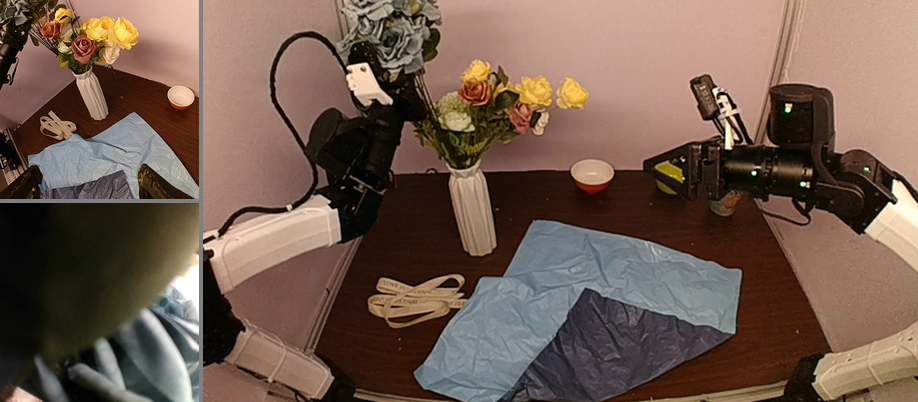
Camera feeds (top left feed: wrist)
As for the small orange-and-white bowl at [180, 97] and the cream ribbon at [57, 124], the farther away is the cream ribbon.
To fit around the white ribbed vase at [92, 97], the fingers should spread 7.7 cm.
